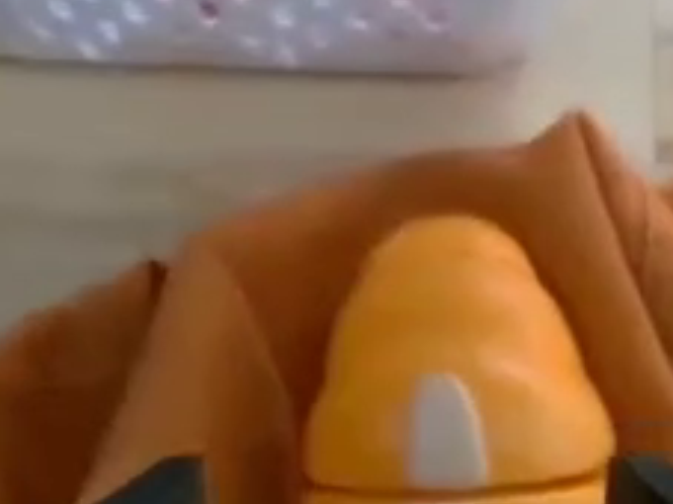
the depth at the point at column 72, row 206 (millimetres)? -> ~168 millimetres
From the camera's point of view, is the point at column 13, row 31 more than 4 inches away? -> yes
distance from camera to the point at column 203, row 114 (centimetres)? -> ~17.1 centimetres
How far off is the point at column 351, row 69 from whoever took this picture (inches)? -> ~6.7 inches
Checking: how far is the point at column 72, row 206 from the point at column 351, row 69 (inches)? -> ~2.1 inches
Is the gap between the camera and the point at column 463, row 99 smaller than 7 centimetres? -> no
